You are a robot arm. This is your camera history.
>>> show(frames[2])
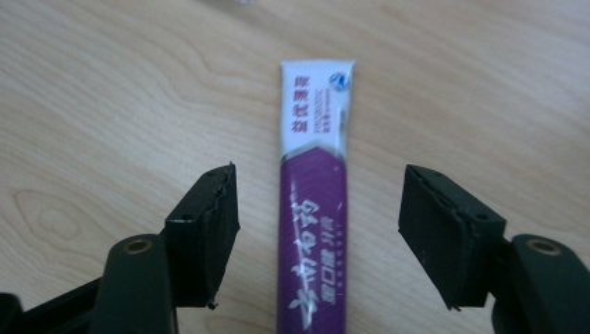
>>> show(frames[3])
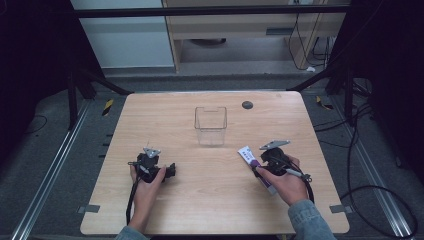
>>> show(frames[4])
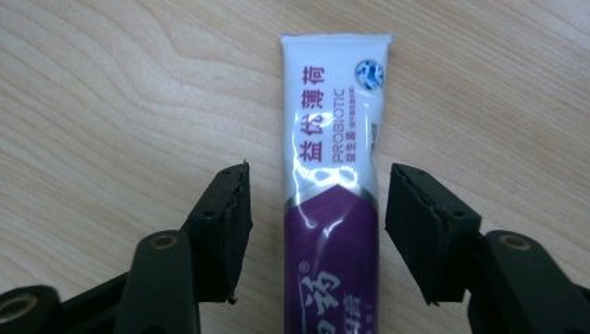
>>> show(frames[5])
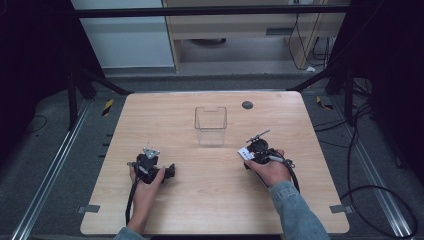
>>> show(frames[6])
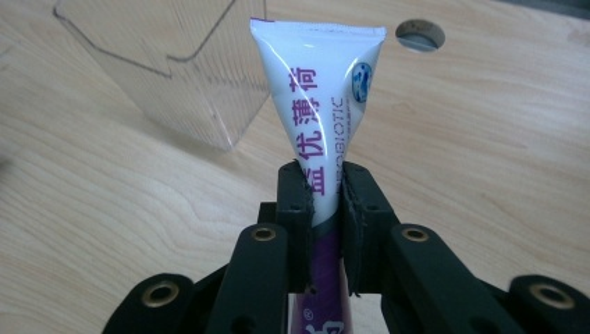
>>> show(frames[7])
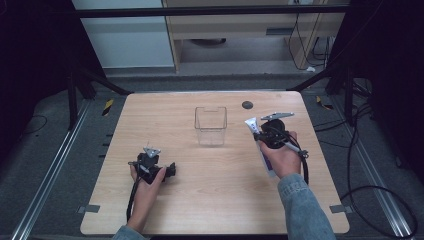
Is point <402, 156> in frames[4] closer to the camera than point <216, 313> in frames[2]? Yes
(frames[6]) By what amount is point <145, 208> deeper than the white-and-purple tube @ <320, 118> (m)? 0.152
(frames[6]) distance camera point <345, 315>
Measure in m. 0.089
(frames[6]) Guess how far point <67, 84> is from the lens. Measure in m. 0.302
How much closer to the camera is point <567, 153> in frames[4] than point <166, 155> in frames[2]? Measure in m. 0.048
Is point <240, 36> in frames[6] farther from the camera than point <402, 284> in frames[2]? Yes
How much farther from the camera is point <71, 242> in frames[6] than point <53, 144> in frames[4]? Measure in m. 0.100
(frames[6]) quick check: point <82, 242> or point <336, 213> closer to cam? point <336, 213>
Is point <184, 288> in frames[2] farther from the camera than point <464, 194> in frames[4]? No
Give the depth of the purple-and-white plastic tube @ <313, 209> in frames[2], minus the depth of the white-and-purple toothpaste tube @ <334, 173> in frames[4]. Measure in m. 0.035
